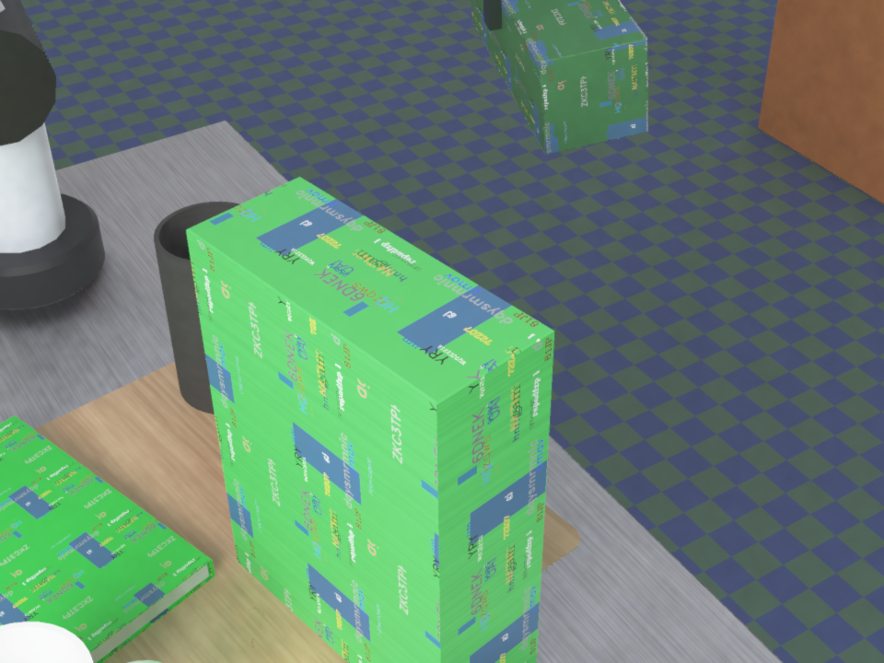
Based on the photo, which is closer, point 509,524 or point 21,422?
point 509,524

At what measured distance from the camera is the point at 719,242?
8.305ft

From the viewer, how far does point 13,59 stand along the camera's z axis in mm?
809

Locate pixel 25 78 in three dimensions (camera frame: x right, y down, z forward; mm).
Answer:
(-258, -156, 819)

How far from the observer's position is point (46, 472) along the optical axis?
761 mm

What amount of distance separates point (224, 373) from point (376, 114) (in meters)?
2.37

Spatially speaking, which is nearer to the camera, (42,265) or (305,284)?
(305,284)

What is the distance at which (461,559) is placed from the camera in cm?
56.1

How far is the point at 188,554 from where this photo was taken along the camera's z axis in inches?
27.98

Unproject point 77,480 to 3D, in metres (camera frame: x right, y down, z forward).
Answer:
(-0.208, 0.085, 0.756)

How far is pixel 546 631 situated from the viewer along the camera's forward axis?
68.6 centimetres

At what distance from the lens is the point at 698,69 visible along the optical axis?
3.09m

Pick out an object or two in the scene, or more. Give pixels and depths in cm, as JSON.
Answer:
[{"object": "box", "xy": [572, 68], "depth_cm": 91.4}]

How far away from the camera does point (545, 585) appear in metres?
0.71

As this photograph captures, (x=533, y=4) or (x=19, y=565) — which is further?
(x=533, y=4)

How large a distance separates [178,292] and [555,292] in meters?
1.68

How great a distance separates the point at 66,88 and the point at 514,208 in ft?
3.72

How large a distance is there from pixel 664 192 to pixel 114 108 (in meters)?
1.24
